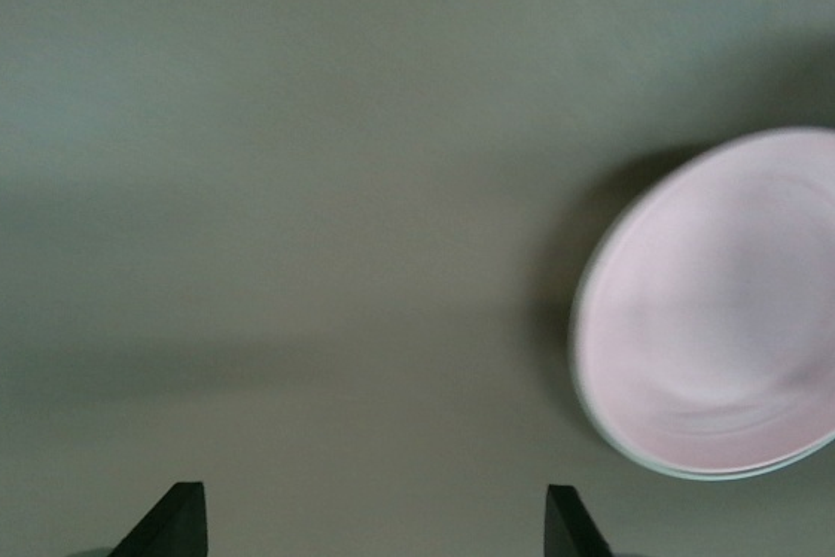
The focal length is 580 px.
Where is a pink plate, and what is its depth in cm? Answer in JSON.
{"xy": [728, 313], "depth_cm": 33.7}
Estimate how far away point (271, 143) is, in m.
0.308
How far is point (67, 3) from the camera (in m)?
0.284
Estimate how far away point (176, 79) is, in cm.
29.7
